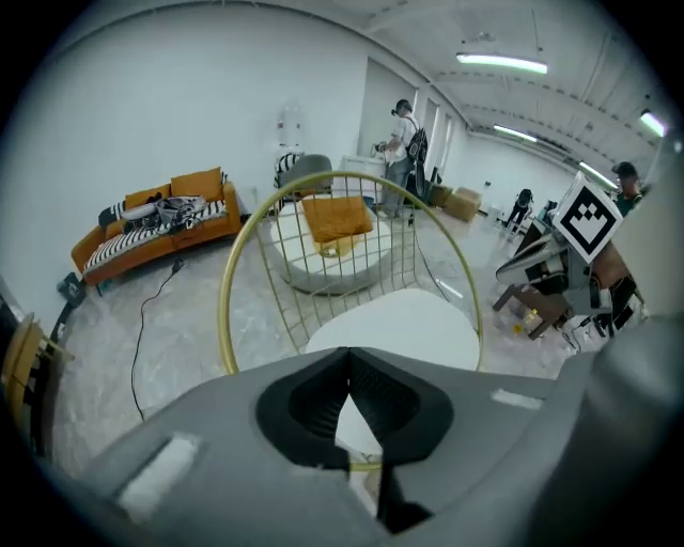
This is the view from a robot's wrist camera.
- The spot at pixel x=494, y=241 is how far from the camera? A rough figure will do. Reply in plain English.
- About 2.3 metres.
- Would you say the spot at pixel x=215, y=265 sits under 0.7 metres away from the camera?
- no
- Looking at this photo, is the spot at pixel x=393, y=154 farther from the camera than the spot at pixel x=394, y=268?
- yes
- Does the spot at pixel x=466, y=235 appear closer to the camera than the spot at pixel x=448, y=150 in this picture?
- yes
